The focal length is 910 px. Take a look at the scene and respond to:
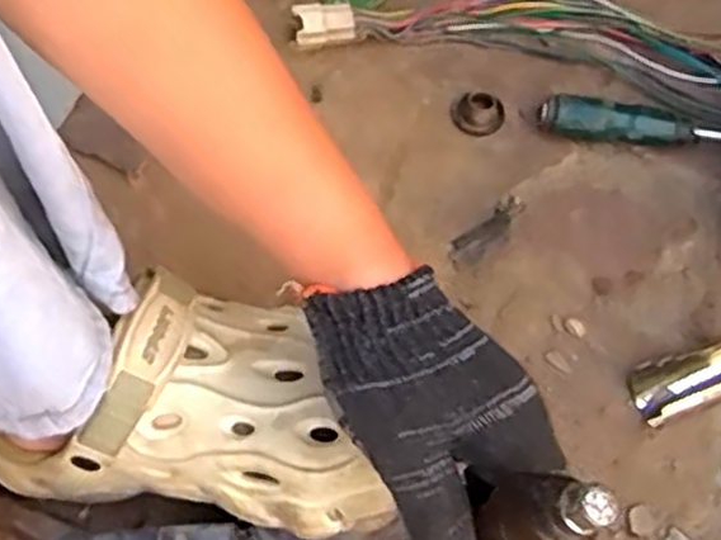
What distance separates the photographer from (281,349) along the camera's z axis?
44.1cm

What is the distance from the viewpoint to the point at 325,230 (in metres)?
0.33

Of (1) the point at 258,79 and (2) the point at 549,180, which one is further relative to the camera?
(2) the point at 549,180

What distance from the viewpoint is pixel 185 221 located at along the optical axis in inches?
22.95

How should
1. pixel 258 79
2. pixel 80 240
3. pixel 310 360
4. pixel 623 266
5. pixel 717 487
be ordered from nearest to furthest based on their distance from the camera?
1. pixel 258 79
2. pixel 80 240
3. pixel 310 360
4. pixel 717 487
5. pixel 623 266

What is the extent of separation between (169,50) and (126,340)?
154 millimetres

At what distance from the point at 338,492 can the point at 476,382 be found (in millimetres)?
112

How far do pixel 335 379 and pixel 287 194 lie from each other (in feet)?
0.23

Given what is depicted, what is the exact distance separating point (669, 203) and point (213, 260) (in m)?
0.30

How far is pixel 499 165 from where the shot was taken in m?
0.61

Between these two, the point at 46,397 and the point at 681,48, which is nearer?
the point at 46,397

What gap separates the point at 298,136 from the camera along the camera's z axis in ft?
1.08

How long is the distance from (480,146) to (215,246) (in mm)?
192

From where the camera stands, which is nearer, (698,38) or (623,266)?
(623,266)

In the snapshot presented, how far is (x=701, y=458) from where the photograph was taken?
522 millimetres

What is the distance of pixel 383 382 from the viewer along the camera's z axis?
323 millimetres

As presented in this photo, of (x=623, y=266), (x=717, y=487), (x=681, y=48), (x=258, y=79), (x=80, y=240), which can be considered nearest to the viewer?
(x=258, y=79)

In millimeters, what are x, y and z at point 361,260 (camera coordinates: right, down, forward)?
(0, -4, 334)

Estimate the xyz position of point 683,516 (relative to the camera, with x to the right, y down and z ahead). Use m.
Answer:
(0.182, 0.139, 0.509)

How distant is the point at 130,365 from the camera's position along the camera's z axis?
1.357 ft

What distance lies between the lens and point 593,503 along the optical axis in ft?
0.88

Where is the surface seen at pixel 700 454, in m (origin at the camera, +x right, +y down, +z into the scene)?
(0.197, 0.107, 0.524)

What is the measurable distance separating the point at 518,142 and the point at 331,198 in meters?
0.32
